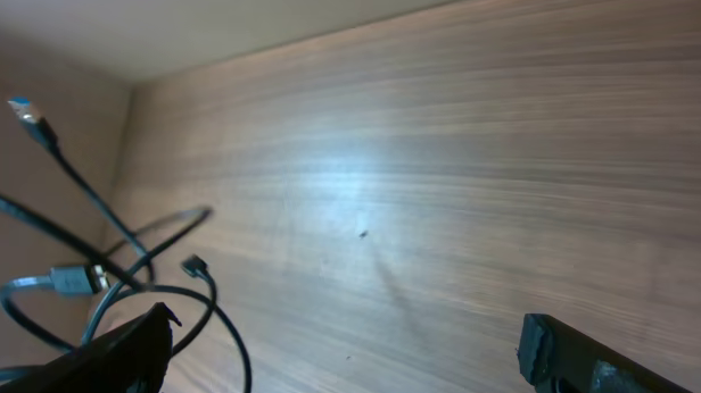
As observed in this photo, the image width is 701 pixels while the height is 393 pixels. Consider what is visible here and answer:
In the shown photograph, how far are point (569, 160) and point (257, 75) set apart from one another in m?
0.54

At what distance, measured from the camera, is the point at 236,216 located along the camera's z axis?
66.1 cm

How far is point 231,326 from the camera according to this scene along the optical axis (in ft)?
2.04

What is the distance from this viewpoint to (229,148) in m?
0.70

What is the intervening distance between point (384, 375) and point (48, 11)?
83.9cm

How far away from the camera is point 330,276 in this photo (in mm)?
525

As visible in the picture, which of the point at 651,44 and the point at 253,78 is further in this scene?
the point at 253,78

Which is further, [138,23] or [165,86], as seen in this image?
[165,86]

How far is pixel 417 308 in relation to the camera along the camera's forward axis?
446mm

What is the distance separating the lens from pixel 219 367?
62.6 centimetres

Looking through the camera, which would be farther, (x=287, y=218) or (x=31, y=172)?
(x=31, y=172)

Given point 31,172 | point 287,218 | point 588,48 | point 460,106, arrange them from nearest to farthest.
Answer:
point 588,48 → point 460,106 → point 287,218 → point 31,172

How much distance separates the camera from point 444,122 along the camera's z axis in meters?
0.46

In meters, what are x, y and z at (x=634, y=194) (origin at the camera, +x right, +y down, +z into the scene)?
(0.267, -0.002, 0.343)

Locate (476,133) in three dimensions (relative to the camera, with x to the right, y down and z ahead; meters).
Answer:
(0.150, -0.075, 0.438)

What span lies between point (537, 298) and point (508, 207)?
3.89 inches

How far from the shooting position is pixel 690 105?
33.0 cm

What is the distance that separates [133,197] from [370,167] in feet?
2.17

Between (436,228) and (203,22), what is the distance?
524mm

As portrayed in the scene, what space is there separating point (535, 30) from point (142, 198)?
2.780ft

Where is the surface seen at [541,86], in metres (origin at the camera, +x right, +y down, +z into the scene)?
(0.211, -0.122, 0.405)

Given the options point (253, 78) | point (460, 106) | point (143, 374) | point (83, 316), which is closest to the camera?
point (143, 374)

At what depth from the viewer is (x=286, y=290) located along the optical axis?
1.863 ft
